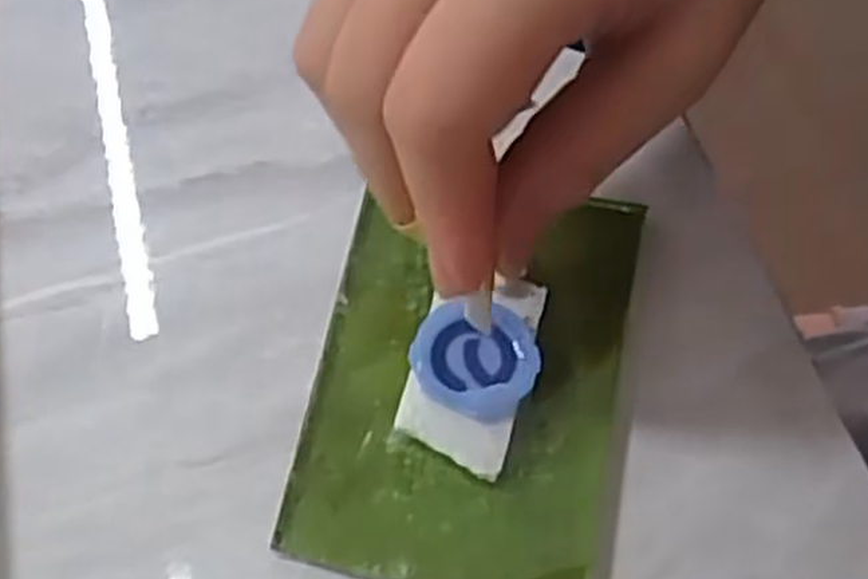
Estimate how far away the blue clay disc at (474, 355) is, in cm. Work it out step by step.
Edge pixels: (409, 362), (541, 362)
Real size ≈ 2.9 cm
Apparent size = 541 - 409 = 132 px
Focal length ≈ 1020 px
Distance from the camera = focal length × real size / apparent size = 1020 × 2.9 / 132 = 22.4 cm
